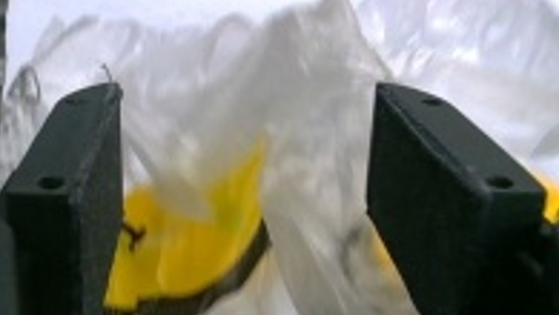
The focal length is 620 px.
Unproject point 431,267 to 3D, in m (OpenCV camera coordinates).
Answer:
(0.020, 0.015, 0.091)

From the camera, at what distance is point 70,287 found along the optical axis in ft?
0.239

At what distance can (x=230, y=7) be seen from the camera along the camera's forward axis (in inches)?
17.89

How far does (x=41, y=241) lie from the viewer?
2.76 inches

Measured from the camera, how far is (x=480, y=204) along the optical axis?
7.8cm

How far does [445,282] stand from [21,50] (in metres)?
0.346

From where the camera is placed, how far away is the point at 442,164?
8.6cm

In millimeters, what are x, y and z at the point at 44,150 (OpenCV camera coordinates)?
(-31, -1, 79)

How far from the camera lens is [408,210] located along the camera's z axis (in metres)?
0.098

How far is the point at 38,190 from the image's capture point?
0.227 feet

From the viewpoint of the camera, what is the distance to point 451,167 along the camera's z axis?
8.5cm
